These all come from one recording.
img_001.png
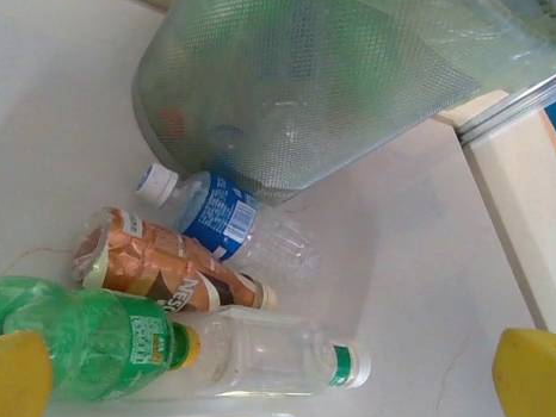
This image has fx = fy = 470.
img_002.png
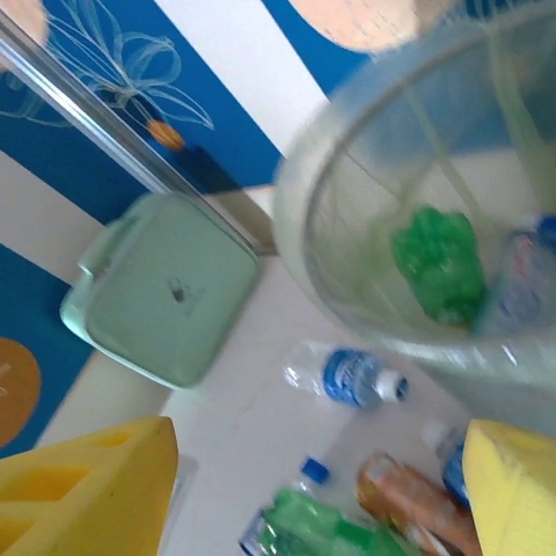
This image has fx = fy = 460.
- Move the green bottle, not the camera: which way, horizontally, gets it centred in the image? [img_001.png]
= right
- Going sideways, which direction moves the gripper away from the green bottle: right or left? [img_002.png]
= left
